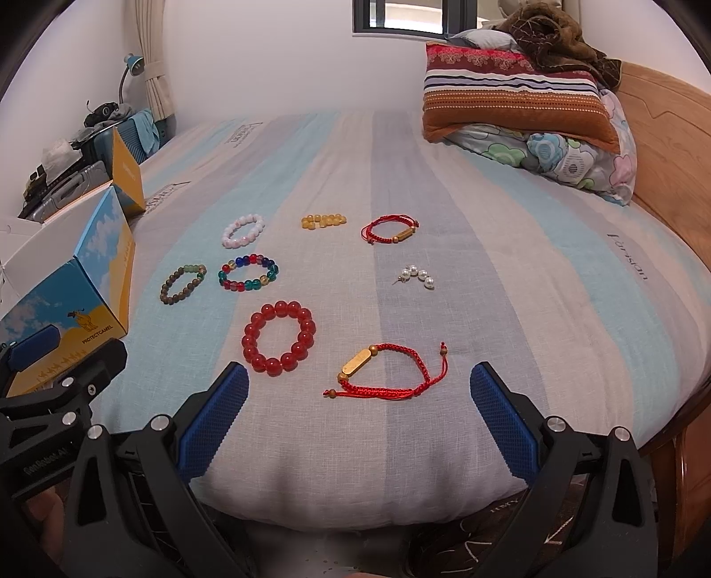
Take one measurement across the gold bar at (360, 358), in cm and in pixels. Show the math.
True size ≈ 2.8 cm
Edge pixels: (344, 373), (370, 350)
Size in the image = sqrt((370 - 344)^2 + (373 - 350)^2) = 35 px
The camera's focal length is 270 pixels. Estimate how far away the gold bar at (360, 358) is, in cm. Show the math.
Depth = focal length * true size / size in the image = 270 * 2.8 / 35 = 21.6 cm
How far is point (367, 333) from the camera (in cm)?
23.9
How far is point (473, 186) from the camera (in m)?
0.513
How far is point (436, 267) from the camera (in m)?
0.304
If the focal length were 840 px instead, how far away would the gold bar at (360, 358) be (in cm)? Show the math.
Depth = focal length * true size / size in the image = 840 * 2.8 / 35 = 67.2 cm
